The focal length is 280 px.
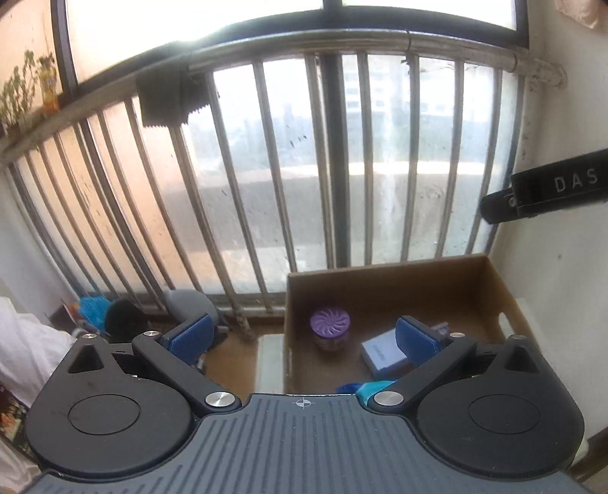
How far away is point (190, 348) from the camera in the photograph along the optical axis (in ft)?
0.35

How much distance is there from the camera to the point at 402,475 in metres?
0.04

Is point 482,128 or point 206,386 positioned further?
point 482,128

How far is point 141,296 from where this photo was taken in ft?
3.51

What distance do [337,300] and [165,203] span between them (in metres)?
0.59

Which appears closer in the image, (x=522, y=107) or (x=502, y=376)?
(x=502, y=376)

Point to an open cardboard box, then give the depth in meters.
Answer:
[494,289], 0.409 meters

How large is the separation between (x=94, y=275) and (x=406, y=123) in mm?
1317

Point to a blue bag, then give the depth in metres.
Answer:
[91,308], 0.953 metres

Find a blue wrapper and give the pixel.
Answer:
[361,388]

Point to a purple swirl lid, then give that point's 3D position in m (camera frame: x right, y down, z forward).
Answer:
[330, 323], at (0.044, 0.122, 0.447)

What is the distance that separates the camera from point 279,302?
1022 mm

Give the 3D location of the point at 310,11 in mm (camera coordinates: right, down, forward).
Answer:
(17, -540, 479)

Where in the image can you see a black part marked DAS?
[547,186]

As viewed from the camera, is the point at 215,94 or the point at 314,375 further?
the point at 215,94

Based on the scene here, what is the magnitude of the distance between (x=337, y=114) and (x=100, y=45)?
0.77 meters

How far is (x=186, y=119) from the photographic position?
22.89 inches

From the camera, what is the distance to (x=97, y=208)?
791mm

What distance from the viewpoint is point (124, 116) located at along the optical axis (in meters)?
0.59

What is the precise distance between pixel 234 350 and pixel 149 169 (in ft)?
2.34

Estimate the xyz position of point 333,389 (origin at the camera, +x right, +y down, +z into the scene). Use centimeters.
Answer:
(4.8, 22.2, 40.4)

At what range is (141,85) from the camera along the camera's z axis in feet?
1.67

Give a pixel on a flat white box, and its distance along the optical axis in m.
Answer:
(380,353), 0.405 m
